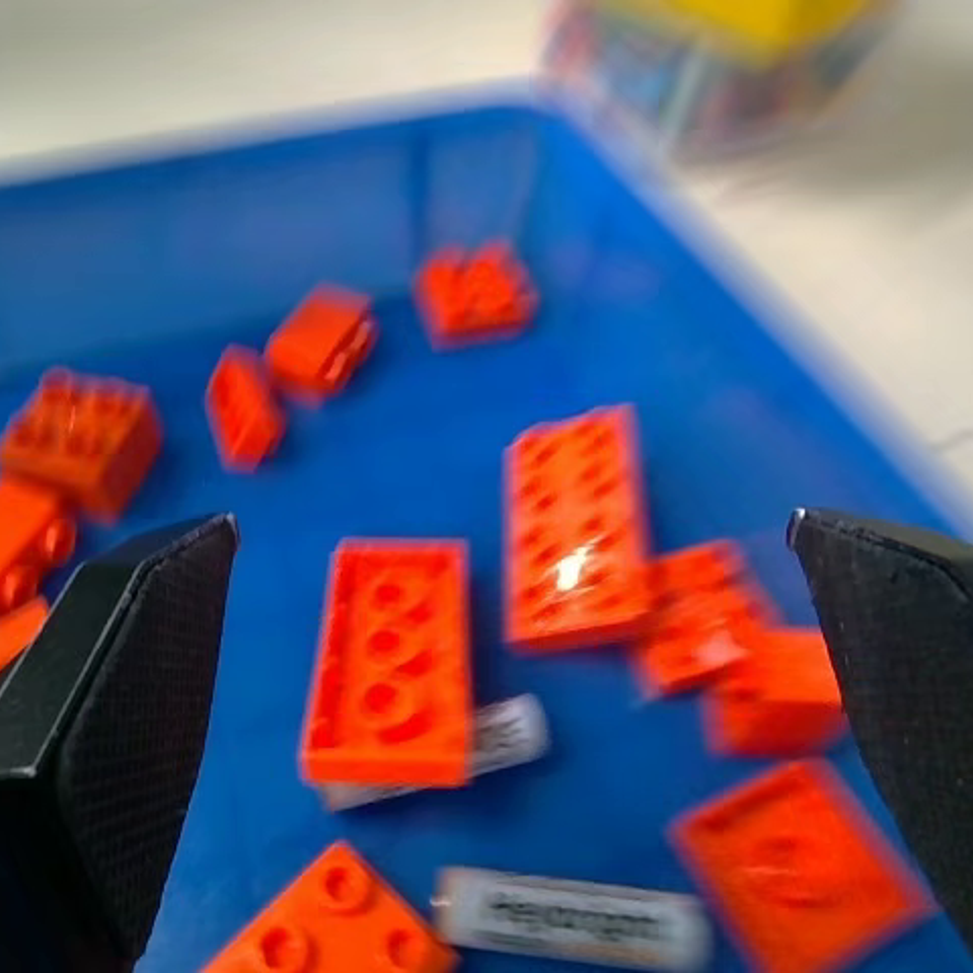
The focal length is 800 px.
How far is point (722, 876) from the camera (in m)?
0.15
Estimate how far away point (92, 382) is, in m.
0.24
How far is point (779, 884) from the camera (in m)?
0.15
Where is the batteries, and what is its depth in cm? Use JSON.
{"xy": [572, 917], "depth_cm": 14.6}
